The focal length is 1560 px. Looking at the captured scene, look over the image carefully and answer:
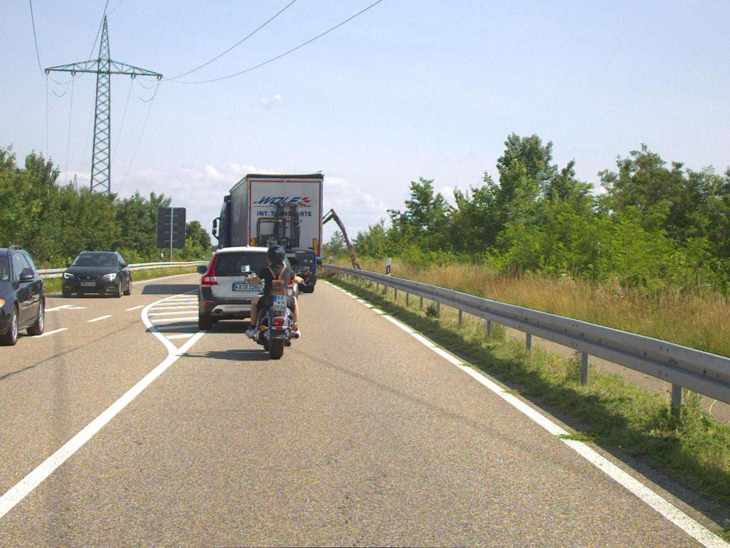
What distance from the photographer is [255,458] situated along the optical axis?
11.1 m

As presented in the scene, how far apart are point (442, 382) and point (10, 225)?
5382cm

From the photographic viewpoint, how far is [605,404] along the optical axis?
1417 centimetres

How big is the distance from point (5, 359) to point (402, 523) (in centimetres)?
1250

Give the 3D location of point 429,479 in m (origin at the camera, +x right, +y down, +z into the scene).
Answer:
(0.42, 1.32, 10.15)

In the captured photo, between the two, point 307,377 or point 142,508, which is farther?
point 307,377

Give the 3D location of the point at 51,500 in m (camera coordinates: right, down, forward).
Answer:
(-1.86, 1.33, 9.22)

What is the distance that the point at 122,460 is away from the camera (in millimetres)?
11043

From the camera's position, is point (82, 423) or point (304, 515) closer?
point (304, 515)

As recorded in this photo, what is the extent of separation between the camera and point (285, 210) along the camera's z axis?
52355 mm

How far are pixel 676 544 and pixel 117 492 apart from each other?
347cm

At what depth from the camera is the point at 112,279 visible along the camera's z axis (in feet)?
157

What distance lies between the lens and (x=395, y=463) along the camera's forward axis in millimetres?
10880

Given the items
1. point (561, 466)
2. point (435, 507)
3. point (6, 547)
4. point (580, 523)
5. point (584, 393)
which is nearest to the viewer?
point (6, 547)

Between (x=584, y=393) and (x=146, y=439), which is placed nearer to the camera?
(x=146, y=439)

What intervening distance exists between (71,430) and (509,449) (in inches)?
141

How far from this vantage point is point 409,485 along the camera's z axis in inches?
393

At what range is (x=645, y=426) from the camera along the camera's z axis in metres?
12.8

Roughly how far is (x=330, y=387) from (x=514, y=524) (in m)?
8.26

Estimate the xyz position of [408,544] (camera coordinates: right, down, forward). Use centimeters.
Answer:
(22, 137, 796)

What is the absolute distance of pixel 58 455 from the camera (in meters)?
11.3

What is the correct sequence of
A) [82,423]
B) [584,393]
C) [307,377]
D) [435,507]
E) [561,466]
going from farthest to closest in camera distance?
1. [307,377]
2. [584,393]
3. [82,423]
4. [561,466]
5. [435,507]

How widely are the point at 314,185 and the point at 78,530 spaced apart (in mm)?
44343
